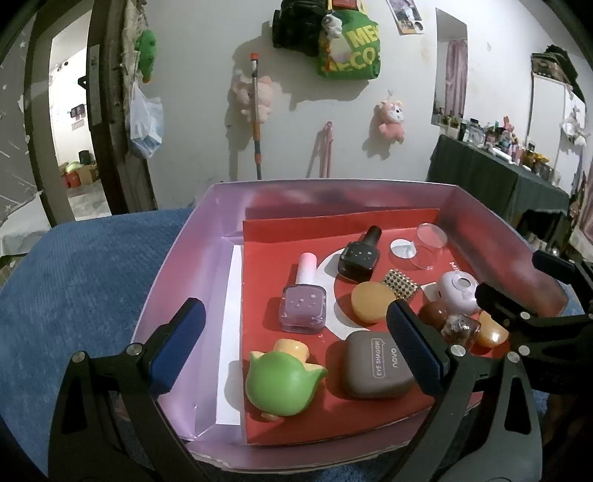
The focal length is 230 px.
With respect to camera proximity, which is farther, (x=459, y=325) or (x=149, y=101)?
(x=149, y=101)

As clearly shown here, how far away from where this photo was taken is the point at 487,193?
85.7cm

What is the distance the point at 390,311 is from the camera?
0.340ft

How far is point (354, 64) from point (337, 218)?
3.311 ft

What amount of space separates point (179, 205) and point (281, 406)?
1.47 m

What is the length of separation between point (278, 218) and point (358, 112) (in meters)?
1.15

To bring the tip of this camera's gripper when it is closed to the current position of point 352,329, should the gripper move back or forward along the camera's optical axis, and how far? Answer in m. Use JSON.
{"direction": "forward", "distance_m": 0.036}

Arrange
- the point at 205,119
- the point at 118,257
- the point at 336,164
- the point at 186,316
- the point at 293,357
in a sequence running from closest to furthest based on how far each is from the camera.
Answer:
the point at 186,316 → the point at 293,357 → the point at 118,257 → the point at 205,119 → the point at 336,164

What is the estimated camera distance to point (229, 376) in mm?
133

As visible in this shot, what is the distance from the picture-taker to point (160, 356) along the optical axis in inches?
2.50

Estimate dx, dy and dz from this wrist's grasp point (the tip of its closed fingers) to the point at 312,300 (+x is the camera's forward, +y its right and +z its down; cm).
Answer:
(3.7, 1.4, 1.3)

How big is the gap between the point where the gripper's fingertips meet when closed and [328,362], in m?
0.06

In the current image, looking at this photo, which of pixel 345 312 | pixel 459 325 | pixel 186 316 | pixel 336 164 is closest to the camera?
pixel 186 316

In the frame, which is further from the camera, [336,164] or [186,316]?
[336,164]

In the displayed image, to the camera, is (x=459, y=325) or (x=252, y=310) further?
(x=252, y=310)

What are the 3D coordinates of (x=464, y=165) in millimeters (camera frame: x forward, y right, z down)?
(1009, 986, -408)

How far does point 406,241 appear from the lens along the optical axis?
0.833 ft

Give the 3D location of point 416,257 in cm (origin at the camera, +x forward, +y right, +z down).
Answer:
(23.3, 13.9, 2.4)

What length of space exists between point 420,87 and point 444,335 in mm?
1466

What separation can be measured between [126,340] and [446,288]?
0.28 m

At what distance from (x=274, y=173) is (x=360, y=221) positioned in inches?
43.04

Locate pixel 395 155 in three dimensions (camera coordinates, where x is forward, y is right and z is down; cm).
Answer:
(126.9, 63.2, -50.3)

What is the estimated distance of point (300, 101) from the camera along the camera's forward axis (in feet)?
3.47

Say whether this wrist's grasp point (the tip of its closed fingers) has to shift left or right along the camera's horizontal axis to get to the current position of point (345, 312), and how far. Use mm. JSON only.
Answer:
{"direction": "right", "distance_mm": 43}

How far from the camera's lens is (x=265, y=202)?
244 mm

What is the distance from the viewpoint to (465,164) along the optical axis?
1.00 meters

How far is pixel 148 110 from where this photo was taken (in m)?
0.61
